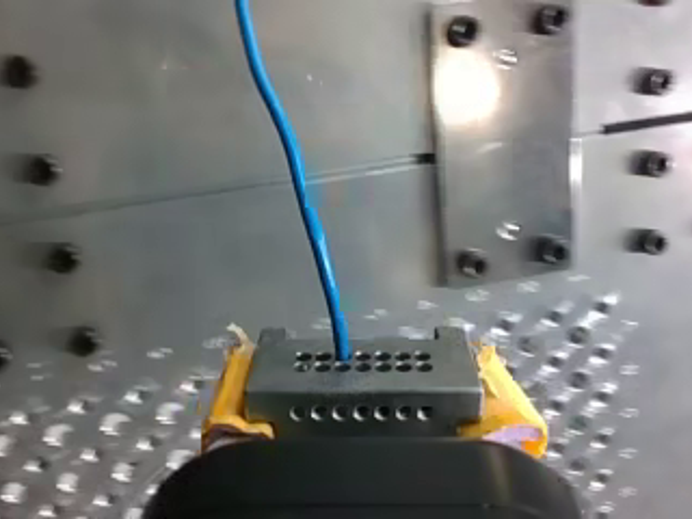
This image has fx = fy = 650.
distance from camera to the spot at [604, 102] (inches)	9.2
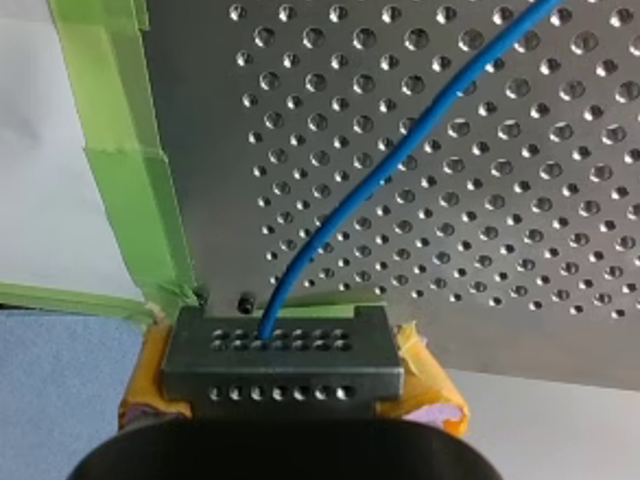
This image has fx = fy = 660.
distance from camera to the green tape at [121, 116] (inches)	12.6
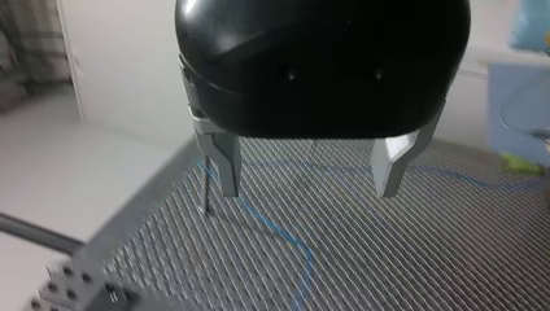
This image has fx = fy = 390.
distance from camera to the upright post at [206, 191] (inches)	26.1
